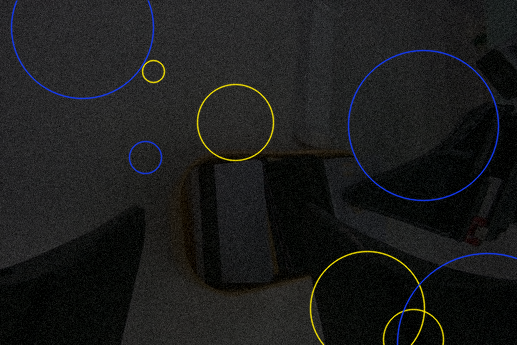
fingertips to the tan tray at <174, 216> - 0.085 m
